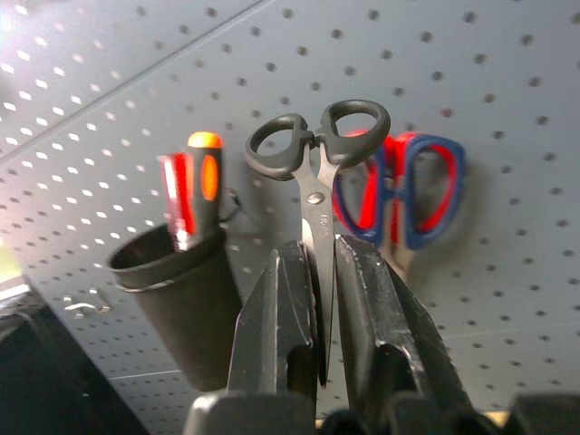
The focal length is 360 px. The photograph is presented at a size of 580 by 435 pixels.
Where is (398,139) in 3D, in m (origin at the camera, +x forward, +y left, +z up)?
(0.233, -0.069, 0.053)

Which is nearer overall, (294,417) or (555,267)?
(294,417)

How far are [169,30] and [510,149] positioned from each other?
0.243 m

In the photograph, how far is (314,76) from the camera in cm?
23.5

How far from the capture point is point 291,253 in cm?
8.7

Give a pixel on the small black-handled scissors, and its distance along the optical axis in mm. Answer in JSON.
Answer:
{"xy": [318, 144], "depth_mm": 131}

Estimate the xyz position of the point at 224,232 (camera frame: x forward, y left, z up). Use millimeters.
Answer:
(242, 45, -8)

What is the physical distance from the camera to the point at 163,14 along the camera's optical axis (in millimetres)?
248

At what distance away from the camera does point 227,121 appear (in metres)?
0.266

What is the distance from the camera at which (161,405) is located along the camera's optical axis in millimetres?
458

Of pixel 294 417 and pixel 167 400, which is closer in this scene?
pixel 294 417

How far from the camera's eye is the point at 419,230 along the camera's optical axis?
24.6 centimetres

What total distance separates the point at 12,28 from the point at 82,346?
387 millimetres

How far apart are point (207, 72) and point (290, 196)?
0.356 feet

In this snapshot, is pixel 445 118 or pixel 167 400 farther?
pixel 167 400

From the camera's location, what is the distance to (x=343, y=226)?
265 millimetres

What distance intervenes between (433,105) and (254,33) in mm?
125

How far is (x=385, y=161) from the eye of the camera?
23.2 cm
